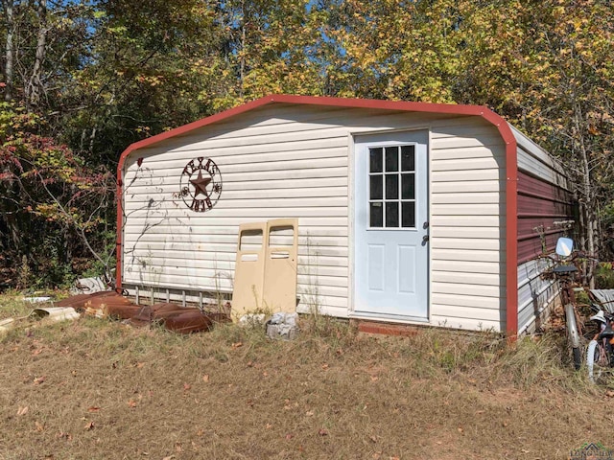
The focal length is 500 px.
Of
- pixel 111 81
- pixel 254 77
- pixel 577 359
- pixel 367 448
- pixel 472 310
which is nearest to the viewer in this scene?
pixel 367 448

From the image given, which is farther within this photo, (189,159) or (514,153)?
(189,159)

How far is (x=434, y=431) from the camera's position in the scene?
3504 millimetres

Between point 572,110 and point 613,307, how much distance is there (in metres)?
5.22

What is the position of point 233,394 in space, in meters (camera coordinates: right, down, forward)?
(-0.62, 1.38, 4.17)

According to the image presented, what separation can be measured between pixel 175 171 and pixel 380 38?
9.70 metres

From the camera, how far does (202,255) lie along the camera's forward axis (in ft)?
23.4

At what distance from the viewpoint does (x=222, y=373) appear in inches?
183

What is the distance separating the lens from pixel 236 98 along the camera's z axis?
13.5m

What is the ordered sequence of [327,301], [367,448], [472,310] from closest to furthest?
[367,448] → [472,310] → [327,301]

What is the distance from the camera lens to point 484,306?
502 centimetres

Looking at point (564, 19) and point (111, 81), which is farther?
point (111, 81)

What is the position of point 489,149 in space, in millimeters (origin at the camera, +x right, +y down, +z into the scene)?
(1835, -814, 4992)

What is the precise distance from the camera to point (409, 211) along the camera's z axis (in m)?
5.58

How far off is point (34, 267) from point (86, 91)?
4.05 meters

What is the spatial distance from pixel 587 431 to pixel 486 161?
103 inches

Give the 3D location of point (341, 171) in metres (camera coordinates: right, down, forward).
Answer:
(0.41, -0.70, 5.94)

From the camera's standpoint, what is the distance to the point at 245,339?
5488 mm

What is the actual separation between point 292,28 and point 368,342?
47.0 feet

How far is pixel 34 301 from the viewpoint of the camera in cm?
770

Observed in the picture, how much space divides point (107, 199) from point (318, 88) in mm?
7317

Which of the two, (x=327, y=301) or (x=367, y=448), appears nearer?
(x=367, y=448)

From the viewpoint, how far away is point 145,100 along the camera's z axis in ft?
40.3
